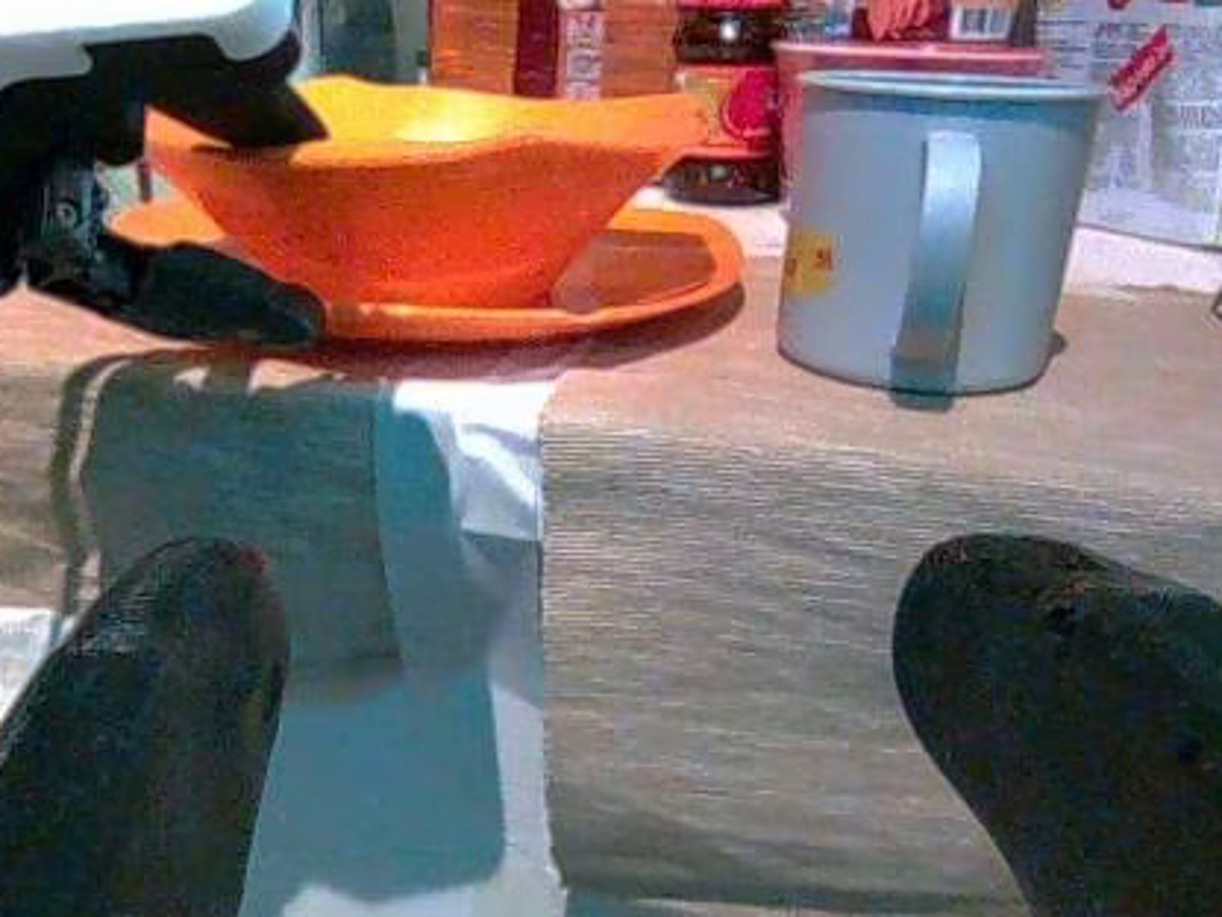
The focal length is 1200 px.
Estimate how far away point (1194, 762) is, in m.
0.07
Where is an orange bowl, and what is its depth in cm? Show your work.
Location: (439, 195)
Opposite edges: (175, 183), (627, 199)
Size in pixels = √((627 − 175)² + (199 − 183)²) = 452 px
Actual size ≈ 12.1 cm
Depth = focal length × actual size ÷ size in pixels = 1200 × 12.1 ÷ 452 = 32.1 cm
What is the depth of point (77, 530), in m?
0.34
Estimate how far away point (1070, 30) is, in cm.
56.6
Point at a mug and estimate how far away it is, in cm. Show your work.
Location: (935, 207)
Opposite edges: (923, 392), (954, 76)
Size in pixels = √((954 − 923)² + (392 − 76)²) = 318 px
Actual size ≈ 7.8 cm
Depth = focal length × actual size ÷ size in pixels = 1200 × 7.8 ÷ 318 = 29.4 cm
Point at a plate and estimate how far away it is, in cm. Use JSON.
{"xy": [653, 265], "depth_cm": 40.8}
